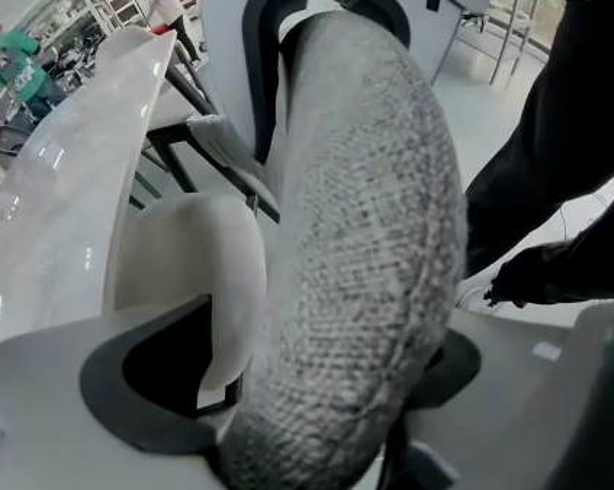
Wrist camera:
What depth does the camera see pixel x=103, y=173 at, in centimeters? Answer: It's 14.8 cm away.
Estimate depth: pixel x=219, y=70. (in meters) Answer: 0.081 m from the camera.
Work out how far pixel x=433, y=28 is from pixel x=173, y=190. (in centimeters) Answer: Estimated: 132.9 cm.
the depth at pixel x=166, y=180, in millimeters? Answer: Around 1125 mm.
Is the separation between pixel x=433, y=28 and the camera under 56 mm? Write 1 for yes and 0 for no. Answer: 0
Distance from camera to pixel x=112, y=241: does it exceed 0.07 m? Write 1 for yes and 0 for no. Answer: 1
